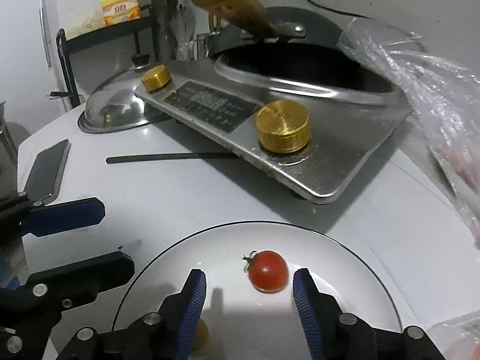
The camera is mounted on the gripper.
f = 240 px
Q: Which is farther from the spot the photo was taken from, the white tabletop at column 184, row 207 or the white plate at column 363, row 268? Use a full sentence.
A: Looking at the white tabletop at column 184, row 207 and the white plate at column 363, row 268, the one further back is the white tabletop.
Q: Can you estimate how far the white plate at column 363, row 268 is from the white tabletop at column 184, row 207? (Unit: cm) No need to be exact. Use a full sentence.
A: The white plate at column 363, row 268 lies at a distance from the white tabletop at column 184, row 207 of about 17 cm.
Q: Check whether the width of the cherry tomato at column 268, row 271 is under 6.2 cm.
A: Yes
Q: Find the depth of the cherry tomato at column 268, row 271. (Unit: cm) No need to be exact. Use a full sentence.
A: The cherry tomato at column 268, row 271 sits 15 cm from the camera.
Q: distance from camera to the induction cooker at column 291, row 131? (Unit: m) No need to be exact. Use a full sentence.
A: The camera sees the induction cooker at column 291, row 131 at a depth of 0.15 m.
